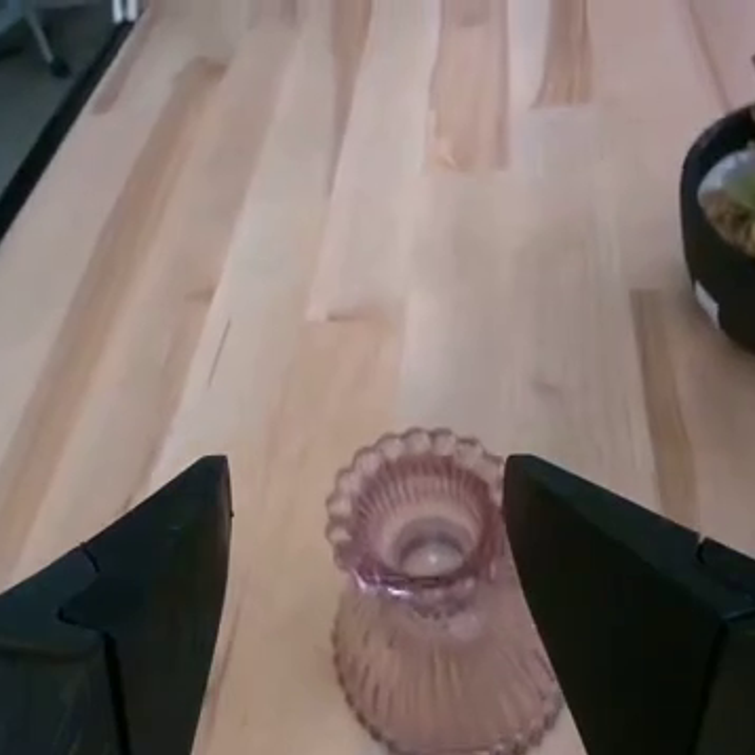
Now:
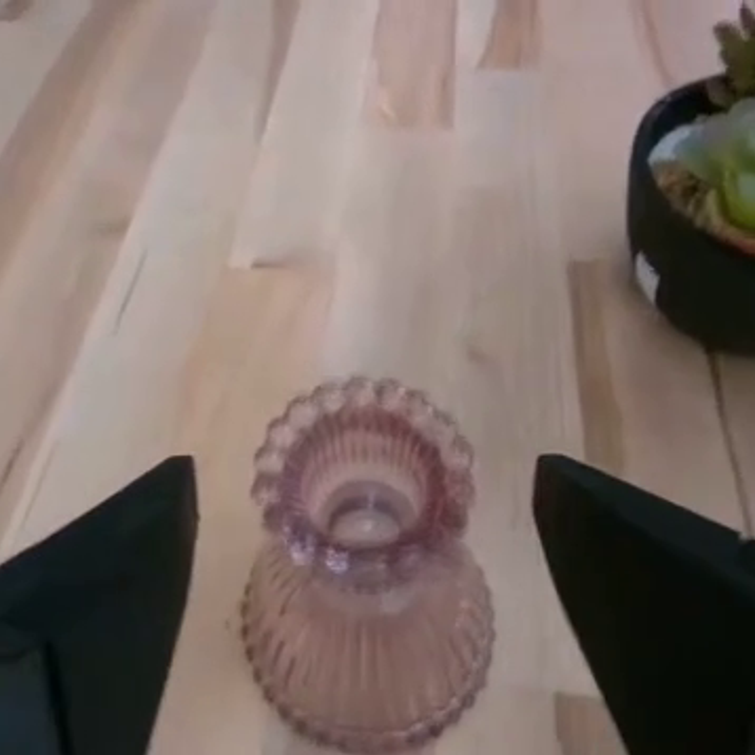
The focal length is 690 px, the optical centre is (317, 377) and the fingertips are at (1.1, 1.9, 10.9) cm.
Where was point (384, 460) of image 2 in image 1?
[443, 499]
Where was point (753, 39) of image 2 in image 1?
out of view
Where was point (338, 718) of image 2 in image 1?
[424, 739]
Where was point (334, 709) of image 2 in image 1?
[419, 731]
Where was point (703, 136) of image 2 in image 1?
[749, 164]
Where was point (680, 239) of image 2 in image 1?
[731, 267]
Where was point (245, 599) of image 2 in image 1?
[335, 630]
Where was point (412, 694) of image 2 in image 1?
[491, 716]
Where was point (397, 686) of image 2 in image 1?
[476, 708]
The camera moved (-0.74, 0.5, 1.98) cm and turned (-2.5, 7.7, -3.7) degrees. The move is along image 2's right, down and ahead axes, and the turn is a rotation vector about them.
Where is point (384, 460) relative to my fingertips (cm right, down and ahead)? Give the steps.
Match in image 1: (443, 499)
Lens distortion: small
With the camera's turn undone = (443, 499) rotated by (2.5, -7.7, 3.7) degrees = (341, 471)
Shift in x = 341 - 384 = -43 px
Pixels from centre = 341 - 317 = 24 px
Depth = (focal length × move right - pixels from centre × move ahead) / shift = (690 × (-0.74) - 24 × 1.98) / (-43) = (-510.6 - 47.52) / (-43) = -558.12 / (-43) = 13.0 cm
Right of the camera = (x - centre x) × depth / focal length = (384 - 317) × 13.0 / 690 = 1.3 cm
Down from the camera = (y - centre y) × depth / focal length = (460 - 377) × 13.0 / 690 = 1.6 cm
Offset = (right, down, depth) - fingertips = (1.3, 1.6, 13.0) - (1.1, 1.9, 10.9) = (0.2, -0.3, 2.1) cm
Between the fingers? no
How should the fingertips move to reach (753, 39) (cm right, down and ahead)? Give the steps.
Match in image 1: out of view, so can't triangulate
Depth by eye ≈ 20.6 cm
Right of the camera ≈ 13.2 cm
Down from the camera ≈ -10.3 cm
Offset = (right, down, depth) - fingertips = (13.2, -10.3, 20.6) - (1.1, 1.9, 10.9) = (12.1, -12.2, 9.7) cm
Between the fingers? no
